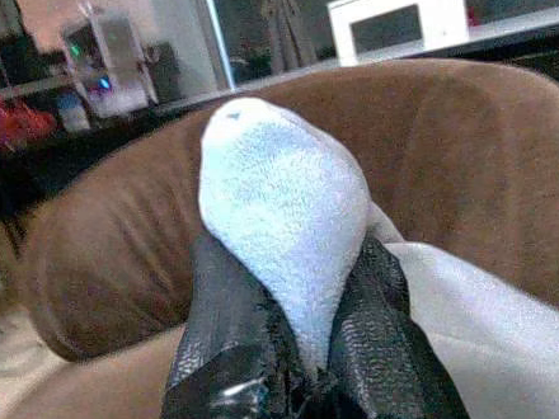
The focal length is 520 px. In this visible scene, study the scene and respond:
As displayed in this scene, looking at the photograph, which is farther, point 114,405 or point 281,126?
point 114,405

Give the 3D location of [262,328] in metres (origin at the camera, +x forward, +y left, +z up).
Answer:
(0.063, 0.002, -0.014)

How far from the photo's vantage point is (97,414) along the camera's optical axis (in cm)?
62.3

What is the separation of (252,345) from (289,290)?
0.036 feet

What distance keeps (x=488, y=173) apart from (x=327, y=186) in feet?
1.489

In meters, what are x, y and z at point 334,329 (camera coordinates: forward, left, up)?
(0.067, -0.007, -0.015)

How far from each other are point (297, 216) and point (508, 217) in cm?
41.6

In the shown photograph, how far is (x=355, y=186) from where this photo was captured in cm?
7.7

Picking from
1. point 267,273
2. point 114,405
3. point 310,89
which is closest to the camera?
point 267,273

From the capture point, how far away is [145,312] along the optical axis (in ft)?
2.791

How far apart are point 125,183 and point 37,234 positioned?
165 mm

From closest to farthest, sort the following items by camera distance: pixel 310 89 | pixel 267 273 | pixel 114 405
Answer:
pixel 267 273
pixel 114 405
pixel 310 89

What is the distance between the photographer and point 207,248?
0.249ft

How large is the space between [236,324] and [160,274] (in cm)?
81.9

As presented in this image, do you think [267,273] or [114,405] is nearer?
[267,273]

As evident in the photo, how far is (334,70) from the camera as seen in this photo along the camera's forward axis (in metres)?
0.813

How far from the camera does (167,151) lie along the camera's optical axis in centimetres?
88.4

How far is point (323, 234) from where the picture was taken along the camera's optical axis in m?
0.071

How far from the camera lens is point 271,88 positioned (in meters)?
0.857

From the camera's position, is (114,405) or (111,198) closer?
(114,405)

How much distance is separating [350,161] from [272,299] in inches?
1.25

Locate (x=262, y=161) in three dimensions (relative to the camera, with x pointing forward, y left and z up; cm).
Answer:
(7.7, 0.3, 0.7)

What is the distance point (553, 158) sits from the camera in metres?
0.451
